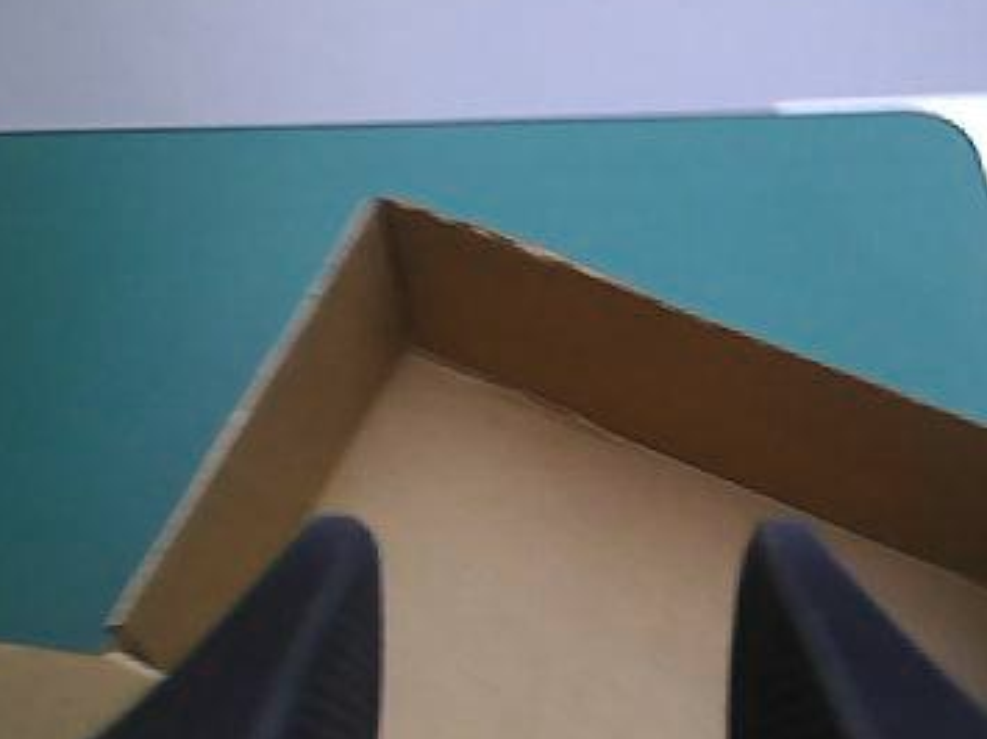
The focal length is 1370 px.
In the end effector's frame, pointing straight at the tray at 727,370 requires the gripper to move down.
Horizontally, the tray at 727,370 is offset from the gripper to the right.
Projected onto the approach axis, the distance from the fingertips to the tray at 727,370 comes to 0.366 metres.
